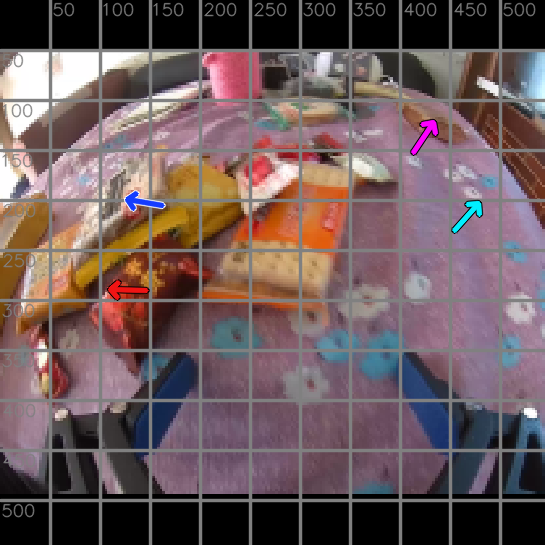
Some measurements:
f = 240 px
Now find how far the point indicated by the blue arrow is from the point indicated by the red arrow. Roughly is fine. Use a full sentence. Between the point indicated by the red arrow and the point indicated by the blue arrow, the distance is 0.05 m.
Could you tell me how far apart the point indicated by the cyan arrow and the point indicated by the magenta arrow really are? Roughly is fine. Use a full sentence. Between the point indicated by the cyan arrow and the point indicated by the magenta arrow, the distance is 0.15 m.
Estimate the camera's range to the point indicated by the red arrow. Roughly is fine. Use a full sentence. Looking through the camera, the point indicated by the red arrow is about 0.11 m away.
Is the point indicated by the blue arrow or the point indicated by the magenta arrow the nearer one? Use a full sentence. Of the point indicated by the blue arrow and the point indicated by the magenta arrow, the one in front from the camera's view is the point indicated by the blue arrow.
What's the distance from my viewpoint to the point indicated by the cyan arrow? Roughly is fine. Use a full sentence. In camera coordinates, the point indicated by the cyan arrow has a depth of 0.15 m.
